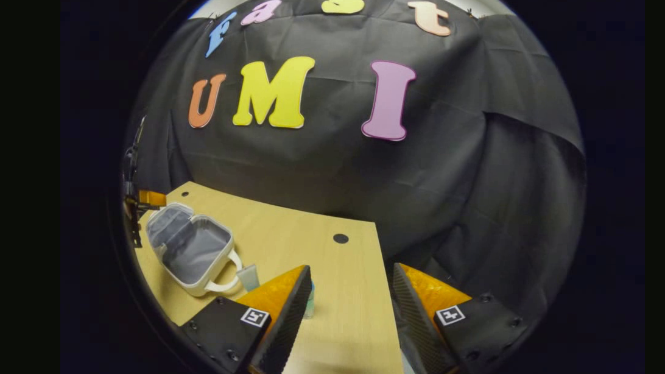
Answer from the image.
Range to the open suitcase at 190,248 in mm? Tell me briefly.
Approximately 432 millimetres.
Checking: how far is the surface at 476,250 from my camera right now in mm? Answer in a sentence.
The depth is 655 millimetres.
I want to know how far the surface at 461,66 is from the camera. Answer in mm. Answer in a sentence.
It's roughly 546 millimetres from the lens.
